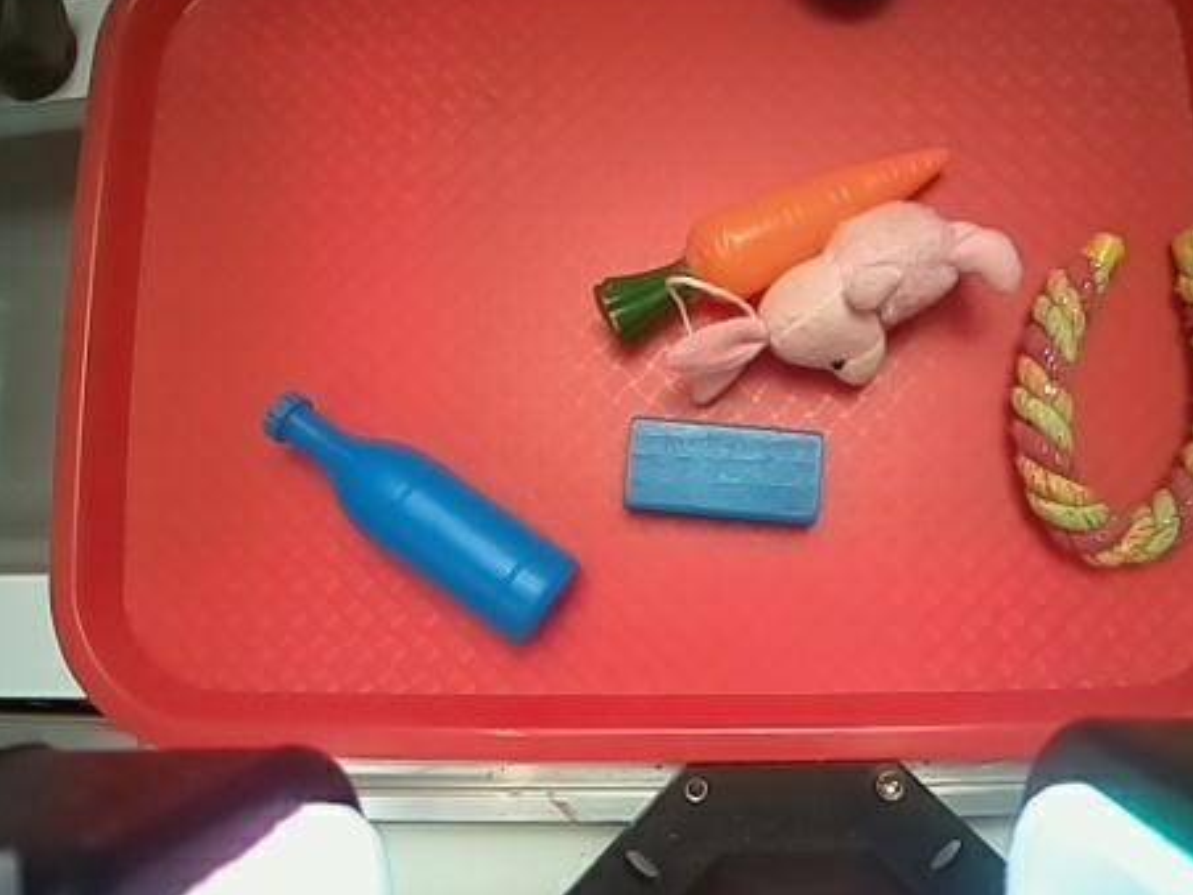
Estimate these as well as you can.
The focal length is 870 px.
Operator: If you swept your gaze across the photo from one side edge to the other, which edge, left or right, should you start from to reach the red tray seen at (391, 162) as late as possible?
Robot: right
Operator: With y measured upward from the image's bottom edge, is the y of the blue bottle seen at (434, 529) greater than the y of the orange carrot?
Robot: no
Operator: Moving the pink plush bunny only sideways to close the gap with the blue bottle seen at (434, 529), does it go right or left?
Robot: left
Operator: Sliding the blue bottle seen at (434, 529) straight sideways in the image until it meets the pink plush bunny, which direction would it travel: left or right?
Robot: right
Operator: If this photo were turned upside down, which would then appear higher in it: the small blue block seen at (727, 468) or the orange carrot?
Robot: the small blue block
